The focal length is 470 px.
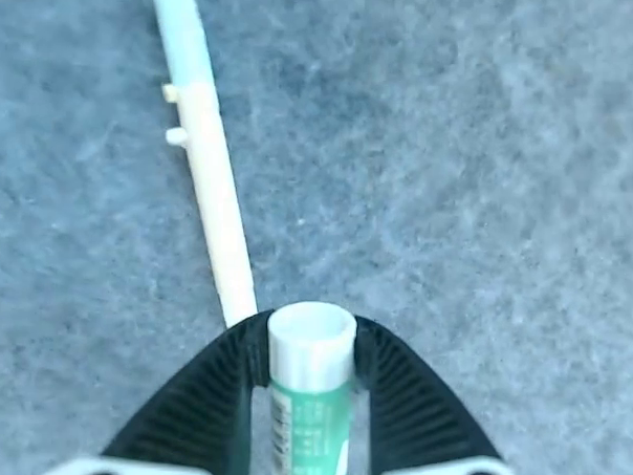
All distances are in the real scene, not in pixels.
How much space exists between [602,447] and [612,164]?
0.104m

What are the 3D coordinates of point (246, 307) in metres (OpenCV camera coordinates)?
(-0.023, 0.023, 0.155)

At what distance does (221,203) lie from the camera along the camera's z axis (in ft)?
0.478

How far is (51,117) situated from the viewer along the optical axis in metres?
0.150

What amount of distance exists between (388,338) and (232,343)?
37 mm

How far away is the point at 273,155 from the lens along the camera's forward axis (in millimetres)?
149

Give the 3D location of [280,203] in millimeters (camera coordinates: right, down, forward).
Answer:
(-12, -11, 154)

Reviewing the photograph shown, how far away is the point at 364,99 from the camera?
143 millimetres

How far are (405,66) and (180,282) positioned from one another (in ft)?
0.330

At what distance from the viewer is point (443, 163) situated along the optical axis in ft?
0.483

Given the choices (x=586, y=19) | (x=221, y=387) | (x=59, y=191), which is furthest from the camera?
(x=59, y=191)

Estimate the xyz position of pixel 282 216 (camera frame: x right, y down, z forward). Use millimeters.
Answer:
(-11, -7, 155)

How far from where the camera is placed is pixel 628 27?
13.5 cm

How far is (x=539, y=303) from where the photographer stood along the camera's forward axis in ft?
0.518

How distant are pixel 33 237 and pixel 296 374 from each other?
0.108m

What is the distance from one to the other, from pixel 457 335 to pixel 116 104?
134 mm

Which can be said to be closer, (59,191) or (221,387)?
(221,387)

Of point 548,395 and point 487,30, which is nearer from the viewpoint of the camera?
point 487,30

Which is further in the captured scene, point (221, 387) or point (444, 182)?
point (444, 182)

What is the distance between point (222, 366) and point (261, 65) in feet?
0.291

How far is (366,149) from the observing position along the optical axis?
5.80 inches

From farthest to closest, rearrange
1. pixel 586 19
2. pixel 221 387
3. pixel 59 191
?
1. pixel 59 191
2. pixel 586 19
3. pixel 221 387

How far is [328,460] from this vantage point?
11.5cm
